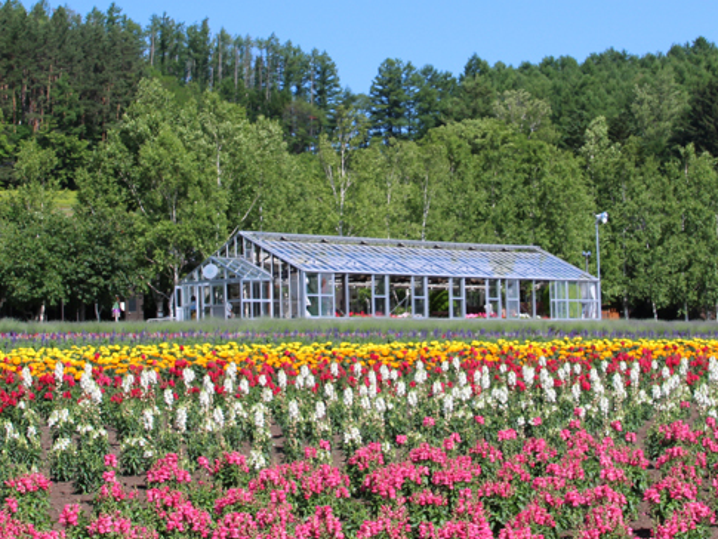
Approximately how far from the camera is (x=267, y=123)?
71.2 metres

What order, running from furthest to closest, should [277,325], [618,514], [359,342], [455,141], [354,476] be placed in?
[455,141] > [277,325] > [359,342] > [354,476] > [618,514]

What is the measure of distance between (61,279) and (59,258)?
0.88m

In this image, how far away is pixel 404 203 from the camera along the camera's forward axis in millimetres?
59258

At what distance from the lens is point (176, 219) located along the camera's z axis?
49895mm

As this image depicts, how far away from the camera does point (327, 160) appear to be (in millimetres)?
56773

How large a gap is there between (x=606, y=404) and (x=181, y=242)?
3427cm

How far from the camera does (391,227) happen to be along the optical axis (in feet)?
189

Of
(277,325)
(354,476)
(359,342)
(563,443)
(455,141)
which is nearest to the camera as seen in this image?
(354,476)

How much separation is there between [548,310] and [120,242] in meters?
18.1

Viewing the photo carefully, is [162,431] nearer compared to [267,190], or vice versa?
[162,431]

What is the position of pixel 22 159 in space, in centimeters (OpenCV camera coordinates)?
(-1874, -616, 6284)

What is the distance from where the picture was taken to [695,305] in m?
59.7

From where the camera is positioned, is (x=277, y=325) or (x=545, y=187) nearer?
(x=277, y=325)

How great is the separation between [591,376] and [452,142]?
59280mm

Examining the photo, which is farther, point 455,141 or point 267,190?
point 455,141

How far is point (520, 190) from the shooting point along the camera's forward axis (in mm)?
60438

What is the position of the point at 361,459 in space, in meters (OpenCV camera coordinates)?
(0.03, 1.74, 10.28)

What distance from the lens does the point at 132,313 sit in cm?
5504

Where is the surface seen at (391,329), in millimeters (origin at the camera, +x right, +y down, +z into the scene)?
(842, 1543, 28909)

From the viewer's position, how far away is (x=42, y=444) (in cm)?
1232

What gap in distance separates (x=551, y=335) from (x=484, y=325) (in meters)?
3.07

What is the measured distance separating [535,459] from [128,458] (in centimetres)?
402
